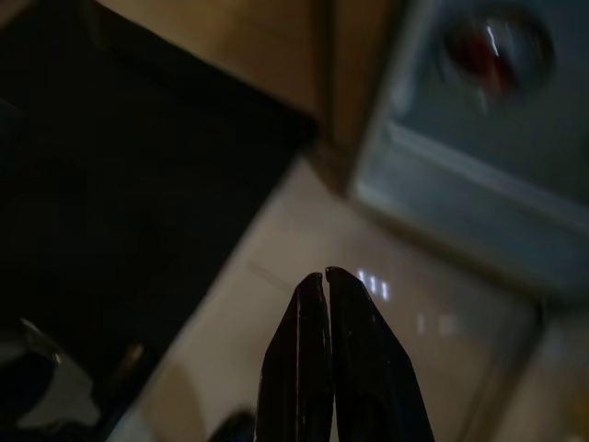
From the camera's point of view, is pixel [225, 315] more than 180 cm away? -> no
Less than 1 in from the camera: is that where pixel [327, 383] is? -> no
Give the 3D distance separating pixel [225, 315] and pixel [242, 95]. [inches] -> 21.2 in
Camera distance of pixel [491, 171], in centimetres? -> 63.4 cm
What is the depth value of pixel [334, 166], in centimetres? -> 88.7 cm
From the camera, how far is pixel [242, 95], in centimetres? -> 94.0 cm
